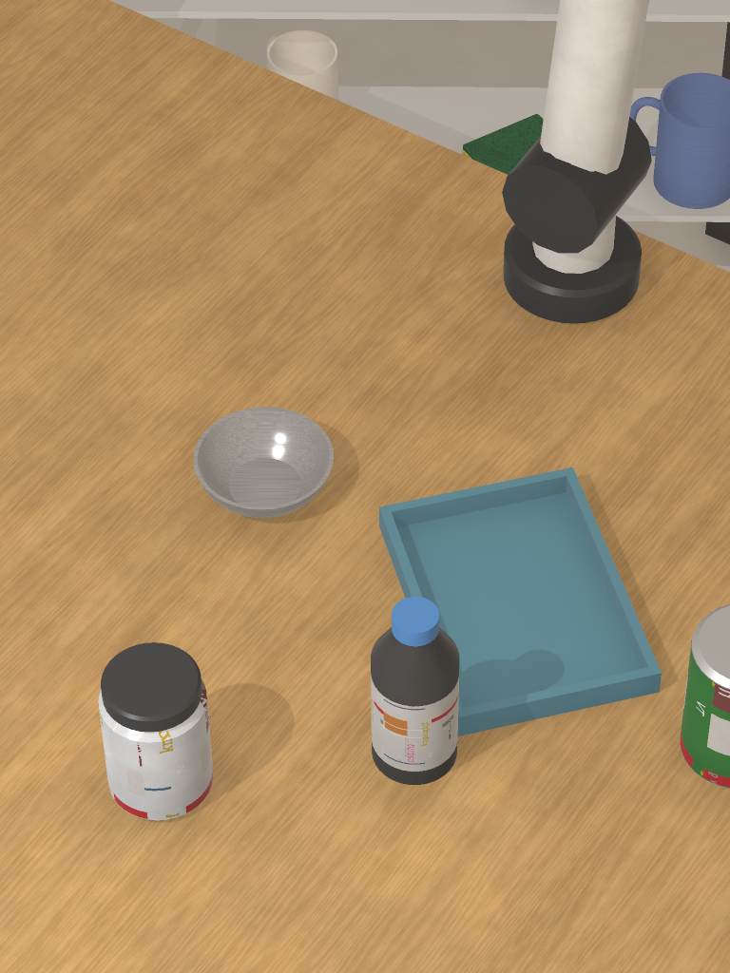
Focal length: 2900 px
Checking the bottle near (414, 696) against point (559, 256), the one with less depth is the bottle near (414, 696).
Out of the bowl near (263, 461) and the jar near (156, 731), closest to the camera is the jar.
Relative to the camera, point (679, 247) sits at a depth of 11.5 ft.
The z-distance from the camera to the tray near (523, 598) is 6.6 ft.
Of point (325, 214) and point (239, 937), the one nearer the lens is point (239, 937).
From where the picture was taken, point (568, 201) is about 6.9 ft away.
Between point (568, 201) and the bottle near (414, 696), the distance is 1.5 ft.
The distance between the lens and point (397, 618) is 6.0 ft.
